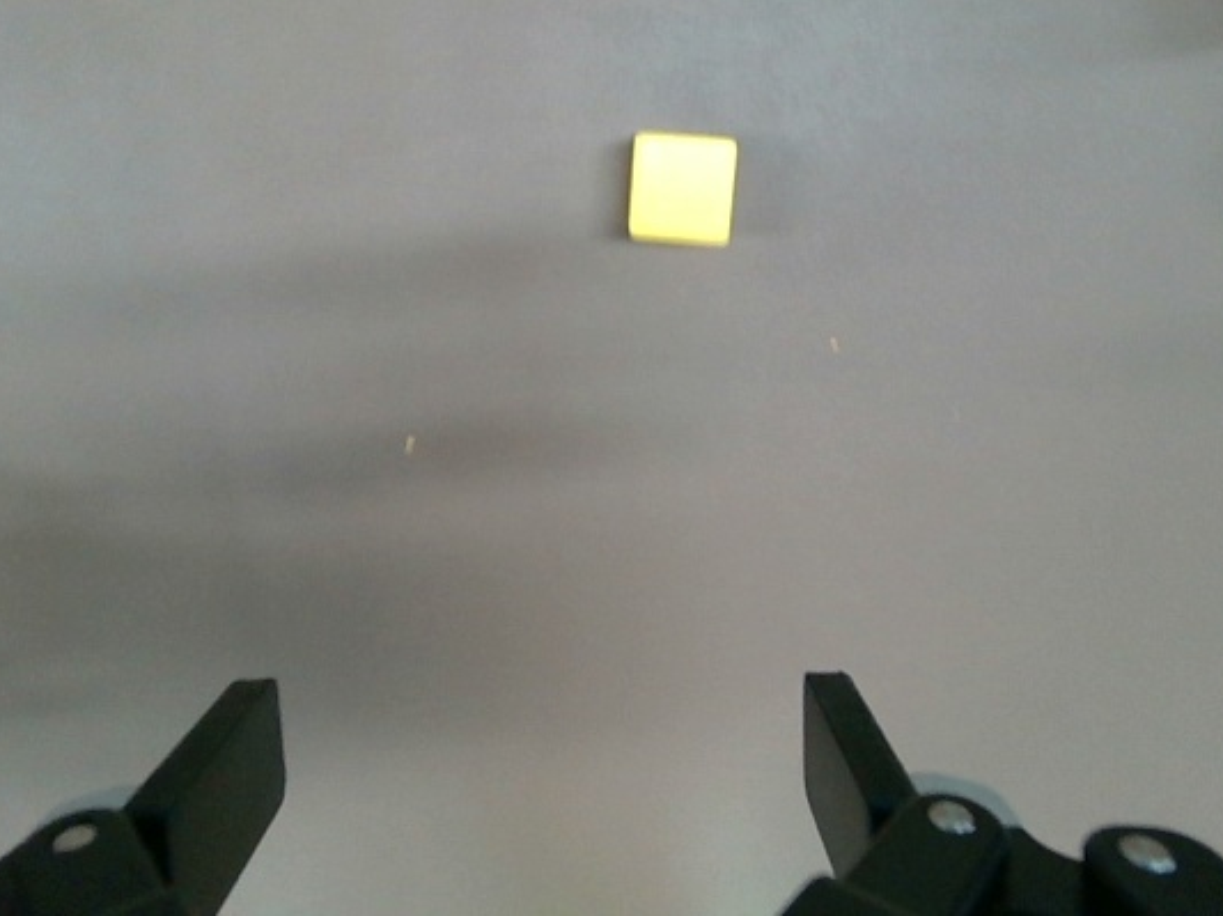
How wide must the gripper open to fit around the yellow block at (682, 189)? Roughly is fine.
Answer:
About 5cm.
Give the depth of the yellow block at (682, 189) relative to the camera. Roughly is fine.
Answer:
It's 44cm away.
